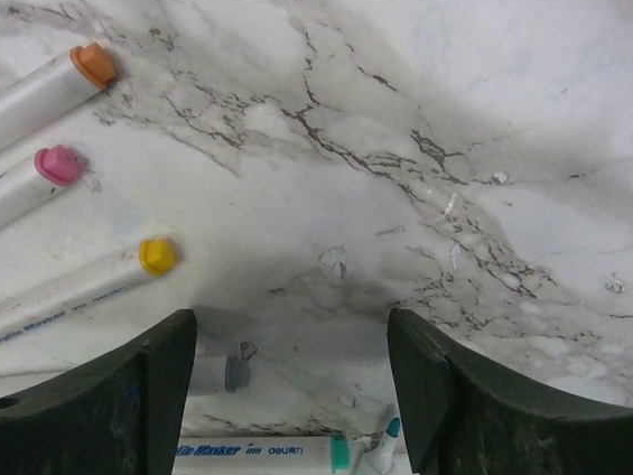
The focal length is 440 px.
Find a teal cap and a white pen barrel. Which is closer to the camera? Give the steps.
Teal cap: at (338, 445), depth ≈ 16.0 cm
White pen barrel: at (82, 71), depth ≈ 12.3 cm
Depths: 12.3 < 16.0
Closer to the camera: white pen barrel
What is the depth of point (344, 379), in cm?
16.0
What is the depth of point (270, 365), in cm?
15.8
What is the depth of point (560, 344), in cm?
15.7
